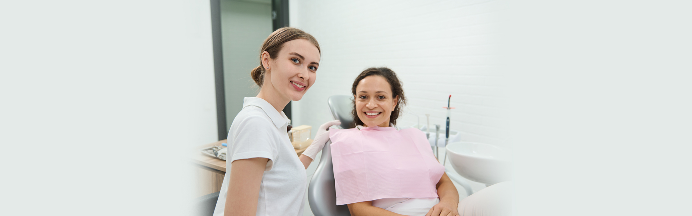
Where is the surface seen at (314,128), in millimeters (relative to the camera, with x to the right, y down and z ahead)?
(-403, 257, 3879)

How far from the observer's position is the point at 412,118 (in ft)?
9.39

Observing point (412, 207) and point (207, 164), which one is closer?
point (412, 207)

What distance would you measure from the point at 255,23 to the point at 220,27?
570 millimetres

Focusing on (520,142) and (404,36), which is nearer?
(520,142)

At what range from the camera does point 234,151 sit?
813 millimetres

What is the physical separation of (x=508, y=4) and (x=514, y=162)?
4.30 ft

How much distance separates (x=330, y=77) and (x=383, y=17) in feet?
3.20

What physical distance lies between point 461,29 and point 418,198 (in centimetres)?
160

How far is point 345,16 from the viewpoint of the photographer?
10.9 feet

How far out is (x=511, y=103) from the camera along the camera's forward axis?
2230 millimetres

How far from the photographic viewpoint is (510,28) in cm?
214

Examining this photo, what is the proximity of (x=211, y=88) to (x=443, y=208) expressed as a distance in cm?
245

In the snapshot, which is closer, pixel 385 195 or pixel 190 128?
pixel 385 195

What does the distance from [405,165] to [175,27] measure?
112 cm

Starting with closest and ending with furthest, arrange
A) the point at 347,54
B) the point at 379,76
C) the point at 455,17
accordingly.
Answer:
the point at 379,76 → the point at 455,17 → the point at 347,54

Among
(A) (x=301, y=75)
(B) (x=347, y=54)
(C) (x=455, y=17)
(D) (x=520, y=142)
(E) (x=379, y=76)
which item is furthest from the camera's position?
(B) (x=347, y=54)

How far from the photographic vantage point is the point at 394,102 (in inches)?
62.9

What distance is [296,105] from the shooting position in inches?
158

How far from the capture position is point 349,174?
1.34m

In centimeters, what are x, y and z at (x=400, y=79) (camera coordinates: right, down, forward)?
(51, -27, 287)

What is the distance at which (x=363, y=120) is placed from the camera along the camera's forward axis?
5.04 ft

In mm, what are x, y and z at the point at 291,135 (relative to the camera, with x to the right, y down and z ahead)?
(-369, 189, 2076)
